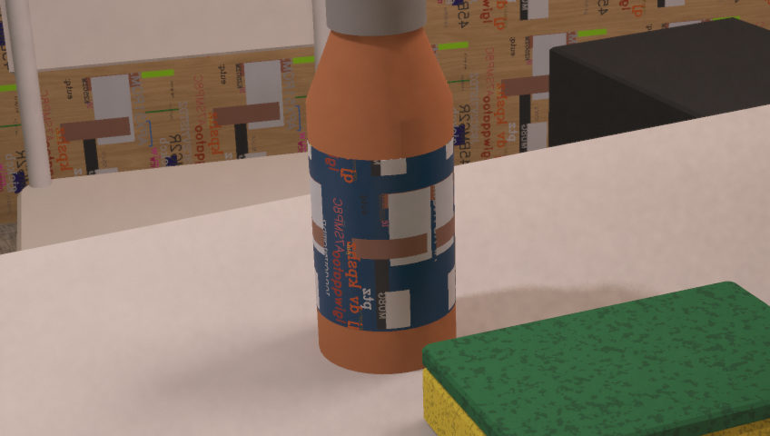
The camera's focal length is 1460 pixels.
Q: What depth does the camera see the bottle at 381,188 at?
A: ~0.434 m
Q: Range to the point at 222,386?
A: ~0.454 m
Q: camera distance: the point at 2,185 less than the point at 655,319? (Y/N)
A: N
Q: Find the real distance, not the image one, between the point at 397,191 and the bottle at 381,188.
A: ~0.005 m
